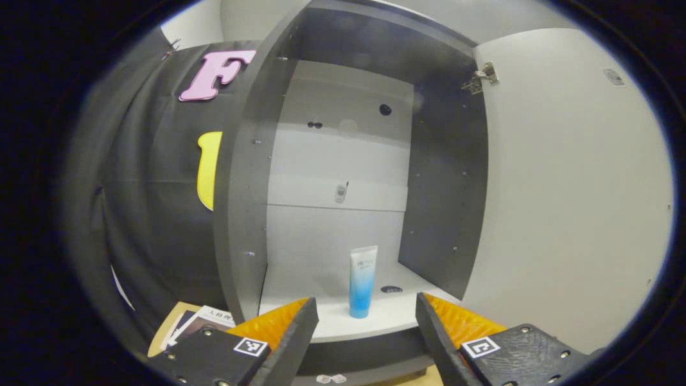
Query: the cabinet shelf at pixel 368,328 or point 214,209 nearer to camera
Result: point 214,209
